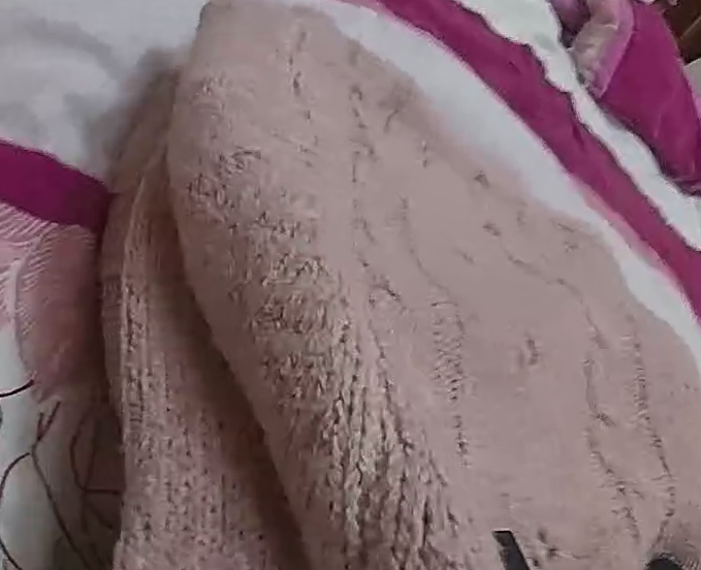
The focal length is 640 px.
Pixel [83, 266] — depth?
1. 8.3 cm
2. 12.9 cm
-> 2
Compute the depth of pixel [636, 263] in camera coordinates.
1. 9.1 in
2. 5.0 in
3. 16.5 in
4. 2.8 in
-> 3
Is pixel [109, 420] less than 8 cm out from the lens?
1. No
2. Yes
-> 1
